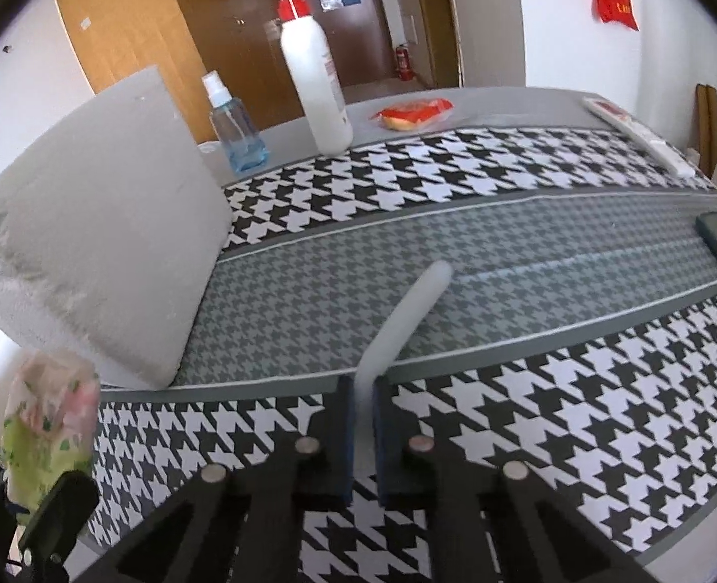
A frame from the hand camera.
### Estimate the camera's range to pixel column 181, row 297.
Approximately 17.8 centimetres.

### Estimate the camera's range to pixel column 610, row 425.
Approximately 9.4 centimetres.

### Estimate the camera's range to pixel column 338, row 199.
Approximately 23.5 centimetres.

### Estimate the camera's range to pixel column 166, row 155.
Approximately 16.5 centimetres.

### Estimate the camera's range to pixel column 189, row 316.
Approximately 18.5 centimetres.

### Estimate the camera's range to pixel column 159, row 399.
Approximately 15.9 centimetres.

